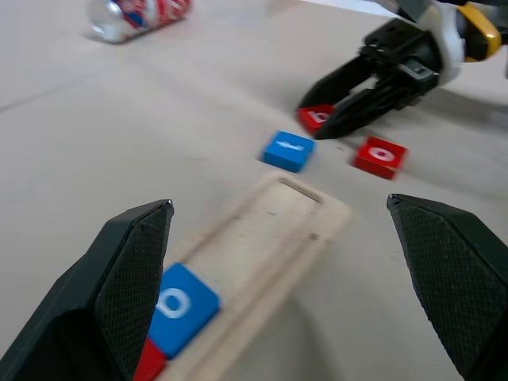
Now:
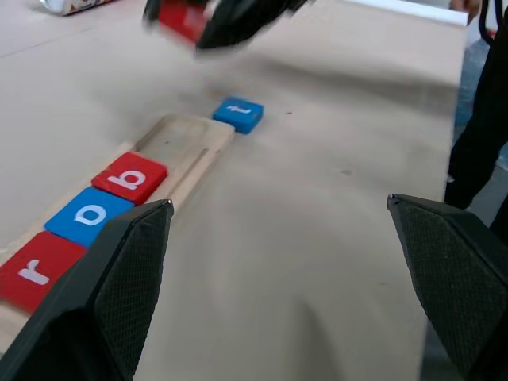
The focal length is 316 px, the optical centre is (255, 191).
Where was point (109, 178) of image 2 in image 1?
hidden
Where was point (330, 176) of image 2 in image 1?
[374, 220]
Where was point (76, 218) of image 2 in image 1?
hidden
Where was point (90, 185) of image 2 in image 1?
hidden
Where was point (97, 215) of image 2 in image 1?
hidden
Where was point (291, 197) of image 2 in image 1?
[331, 244]
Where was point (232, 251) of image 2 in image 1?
[267, 305]
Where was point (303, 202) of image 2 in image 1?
[344, 251]
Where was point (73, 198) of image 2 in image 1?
hidden
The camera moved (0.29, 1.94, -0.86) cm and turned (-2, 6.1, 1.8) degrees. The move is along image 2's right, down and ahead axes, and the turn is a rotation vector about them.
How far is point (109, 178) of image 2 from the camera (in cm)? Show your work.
Same point in image 1: hidden, so can't triangulate
Depth ~ 18.1 cm
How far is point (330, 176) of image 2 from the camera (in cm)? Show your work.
Same point in image 1: (374, 220)
Lens distortion: small
With the camera's turn undone = (374, 220) rotated by (2, -6.1, -1.8) degrees = (337, 205)
Parallax in y = 205 - 176 = 29 px
Pixels from centre = 205 - 191 = 14 px
Depth = (focal length * move down - pixels from centre * move ahead) / parallax = (316 * 1.94 - 14 * (-0.86)) / 29 = (613.04 - (-12.04)) / 29 = 625.08 / 29 = 21.6 cm
